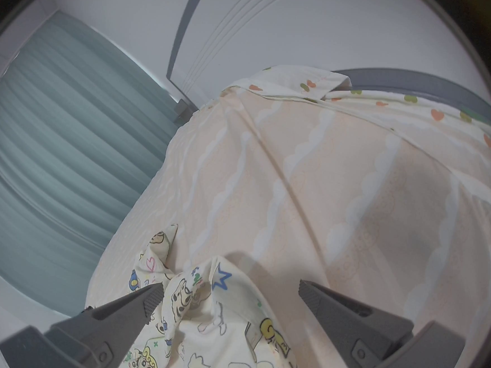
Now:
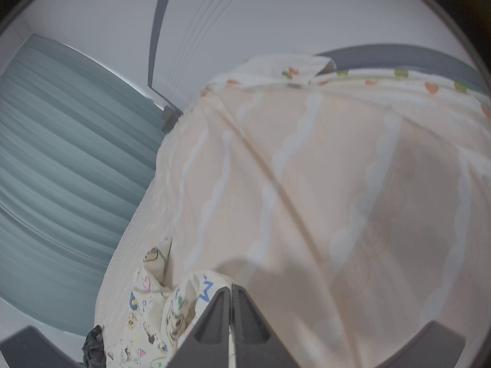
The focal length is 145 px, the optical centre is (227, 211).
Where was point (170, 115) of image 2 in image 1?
[184, 109]
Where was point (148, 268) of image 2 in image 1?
[154, 249]
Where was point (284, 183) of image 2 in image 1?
[292, 182]
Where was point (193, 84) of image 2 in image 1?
[212, 82]
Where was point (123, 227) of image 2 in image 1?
[123, 212]
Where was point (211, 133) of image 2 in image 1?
[229, 131]
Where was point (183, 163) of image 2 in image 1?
[199, 155]
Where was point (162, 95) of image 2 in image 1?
[179, 88]
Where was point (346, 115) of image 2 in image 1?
[352, 131]
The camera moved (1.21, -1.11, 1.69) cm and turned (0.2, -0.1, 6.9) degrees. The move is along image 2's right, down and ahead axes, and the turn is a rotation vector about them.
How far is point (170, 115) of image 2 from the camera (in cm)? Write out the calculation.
In image 1: (184, 109)
Lens distortion: too large to triangulate
Depth by eye ≈ 95.9 cm
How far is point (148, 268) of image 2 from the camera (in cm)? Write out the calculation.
In image 1: (154, 249)
Lens distortion: too large to triangulate
Depth by eye ≈ 21.2 cm
